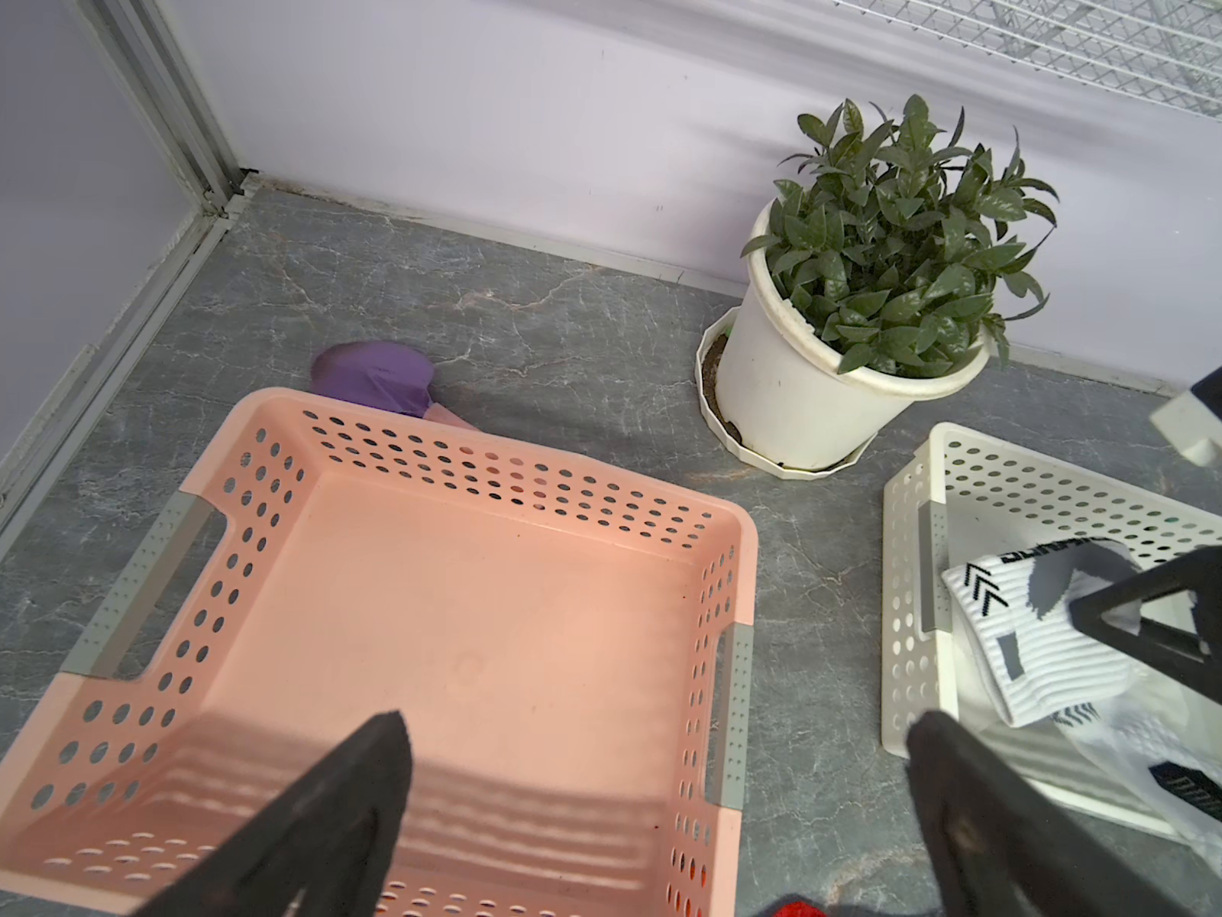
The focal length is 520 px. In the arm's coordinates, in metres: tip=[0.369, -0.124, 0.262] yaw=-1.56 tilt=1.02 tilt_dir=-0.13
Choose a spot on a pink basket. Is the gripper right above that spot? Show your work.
Pink basket: at (513, 468)
Spot straight below the gripper: (559, 766)
Gap right in the image: about -0.043 m
Gap up in the image: about 0.148 m
Image right, in the arm's axes = (cos(yaw), sin(yaw)) = (cos(-1.56), sin(-1.56)) = (0.011, -1.000)
Image up, in the arm's axes = (-sin(yaw), cos(yaw)) = (1.000, 0.011)
Move = gap right * image right + gap up * image up = -0.043 * (0.011, -1.000) + 0.148 * (1.000, 0.011) = (0.148, 0.045) m
Goal = tip + move = (0.369, -0.124) + (0.148, 0.045) = (0.517, -0.079) m
Distance to move = sqrt(0.148^2 + 0.045^2) = 0.155 m
Lined up (within 0.02 m)? 0.155 >= 0.02, so no
